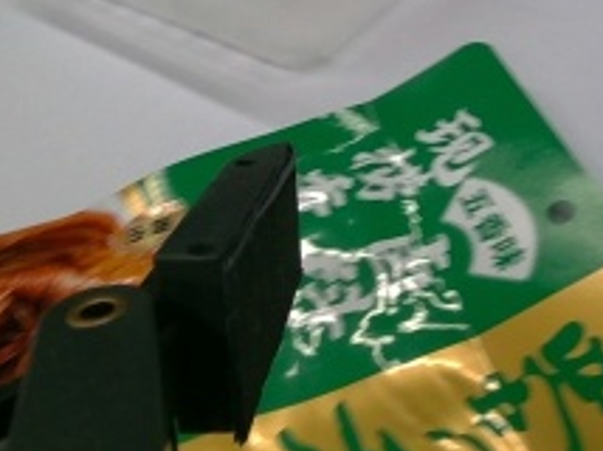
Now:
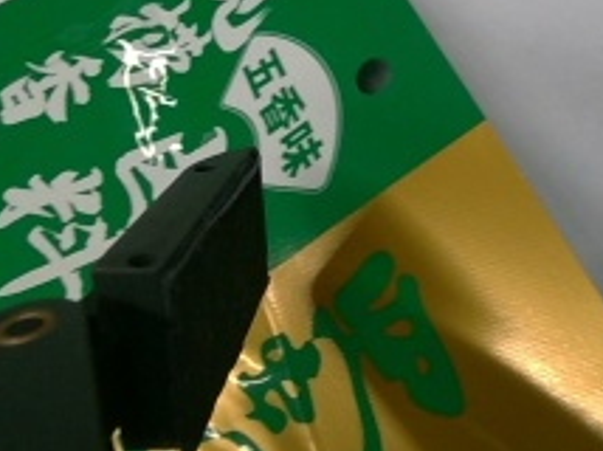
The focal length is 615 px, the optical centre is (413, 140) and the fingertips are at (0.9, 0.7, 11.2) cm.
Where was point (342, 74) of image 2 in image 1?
[537, 209]
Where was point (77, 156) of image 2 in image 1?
[337, 239]
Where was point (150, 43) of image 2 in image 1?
[384, 174]
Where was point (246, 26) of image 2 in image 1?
[460, 172]
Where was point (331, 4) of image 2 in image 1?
[525, 164]
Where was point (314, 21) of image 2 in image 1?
[513, 173]
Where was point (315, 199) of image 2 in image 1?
[521, 285]
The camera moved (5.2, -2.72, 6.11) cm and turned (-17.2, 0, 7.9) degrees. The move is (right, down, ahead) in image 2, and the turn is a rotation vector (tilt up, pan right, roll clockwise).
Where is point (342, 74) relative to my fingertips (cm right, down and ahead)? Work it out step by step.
Match in image 1: (537, 209)
Lens distortion: small
Without the rotation = (537, 209) rotated by (17.2, 0, -7.9) degrees = (534, 5)
Shift in x = 534 - 342 = 192 px
Pixels from centre = 534 - 413 = 121 px
Depth = (focal length · move right - pixels from centre · move ahead) / shift = (615 · 5.2 - 121 · 6.11) / 192 = (3198 - 739.31) / 192 = 2458.69 / 192 = 12.8 cm
Right of the camera = (x - centre x) · depth / focal length = (342 - 413) · 12.8 / 615 = -1.5 cm
Down from the camera = (y - centre y) · depth / focal length = (74 - 140) · 12.8 / 615 = -1.4 cm
From the fingertips = (right, down, depth) - fingertips = (-1.5, -1.4, 12.8) - (0.9, 0.7, 11.2) = (-2.4, -2.1, 1.6) cm
Between the fingers? no
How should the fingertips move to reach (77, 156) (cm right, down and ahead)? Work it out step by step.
Match in image 1: (337, 239)
Lens distortion: small
Without the rotation = (337, 239) rotated by (17.2, 0, -7.9) degrees = (339, 63)
Shift in x = 339 - 77 = 262 px
Pixels from centre = 339 - 413 = -74 px
Depth = (focal length · move right - pixels from centre · move ahead) / shift = (615 · 5.2 - (-74) · 6.11) / 262 = (3198 - (-452.14)) / 262 = 3650.14 / 262 = 13.9 cm
Right of the camera = (x - centre x) · depth / focal length = (77 - 413) · 13.9 / 615 = -7.6 cm
Down from the camera = (y - centre y) · depth / focal length = (156 - 140) · 13.9 / 615 = 0.4 cm
From the fingertips = (right, down, depth) - fingertips = (-7.6, 0.4, 13.9) - (0.9, 0.7, 11.2) = (-8.5, -0.3, 2.7) cm
Between the fingers? no
